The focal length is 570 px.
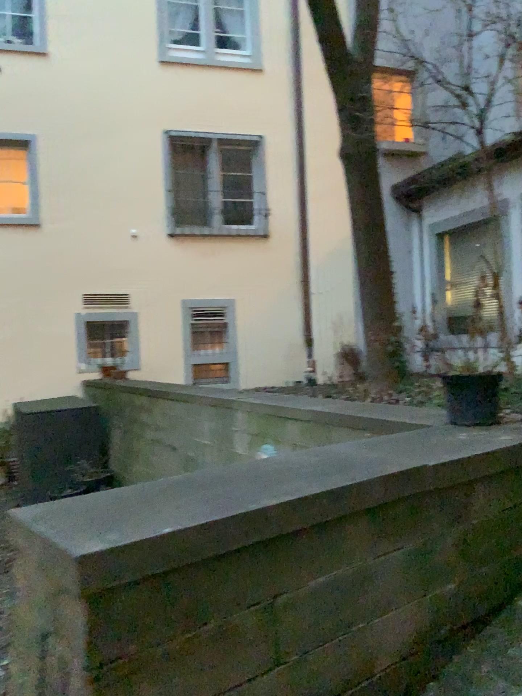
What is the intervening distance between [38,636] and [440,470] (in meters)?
1.23

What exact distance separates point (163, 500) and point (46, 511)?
27 cm

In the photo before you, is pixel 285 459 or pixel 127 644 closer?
pixel 127 644

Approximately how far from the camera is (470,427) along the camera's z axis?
246cm

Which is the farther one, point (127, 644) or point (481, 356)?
point (481, 356)

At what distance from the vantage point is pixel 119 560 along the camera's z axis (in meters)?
1.16

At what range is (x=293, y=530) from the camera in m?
1.45

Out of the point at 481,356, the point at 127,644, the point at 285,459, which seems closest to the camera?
the point at 127,644

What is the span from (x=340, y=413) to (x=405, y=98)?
273 centimetres

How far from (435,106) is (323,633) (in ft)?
13.7

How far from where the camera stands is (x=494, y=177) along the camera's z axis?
455cm

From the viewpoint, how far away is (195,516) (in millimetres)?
1270

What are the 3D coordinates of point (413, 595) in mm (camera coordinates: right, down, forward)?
(460, 765, 1722)

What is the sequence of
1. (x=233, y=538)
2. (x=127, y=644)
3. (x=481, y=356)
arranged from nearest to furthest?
(x=127, y=644)
(x=233, y=538)
(x=481, y=356)

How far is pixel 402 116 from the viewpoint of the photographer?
452 cm

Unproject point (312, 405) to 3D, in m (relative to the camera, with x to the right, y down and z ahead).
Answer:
(0.32, 0.40, 3.51)

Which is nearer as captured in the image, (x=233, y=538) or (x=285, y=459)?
(x=233, y=538)

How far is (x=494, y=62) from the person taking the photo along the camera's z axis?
409cm

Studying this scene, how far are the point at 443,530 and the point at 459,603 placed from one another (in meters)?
0.26

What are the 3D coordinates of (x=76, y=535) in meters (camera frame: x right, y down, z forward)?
(-0.37, 0.39, 1.15)

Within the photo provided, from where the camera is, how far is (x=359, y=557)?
1.59 m

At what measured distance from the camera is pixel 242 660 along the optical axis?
1324 mm

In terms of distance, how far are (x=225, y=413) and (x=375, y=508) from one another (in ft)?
8.99
